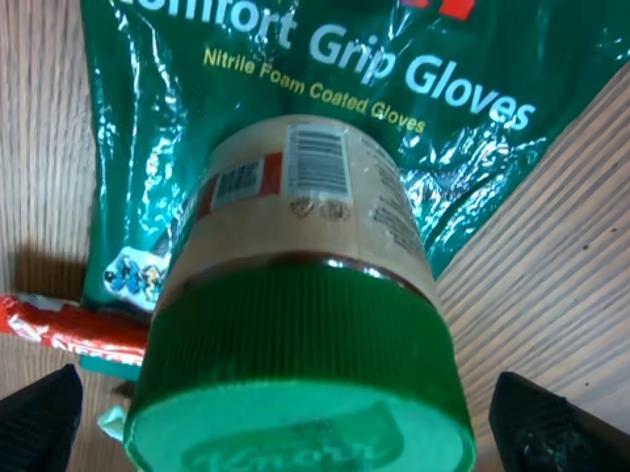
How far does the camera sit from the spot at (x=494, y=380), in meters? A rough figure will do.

Roughly 0.24 m from the viewpoint.

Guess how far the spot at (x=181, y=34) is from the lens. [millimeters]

Maybe 104 mm.

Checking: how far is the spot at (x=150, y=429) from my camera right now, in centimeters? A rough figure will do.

The depth is 7 cm.

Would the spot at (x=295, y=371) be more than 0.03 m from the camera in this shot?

yes

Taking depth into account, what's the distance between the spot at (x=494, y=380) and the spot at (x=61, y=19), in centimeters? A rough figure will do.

My estimate is 26 cm.

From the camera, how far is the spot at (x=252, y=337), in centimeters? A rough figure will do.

I'd say 7 cm.

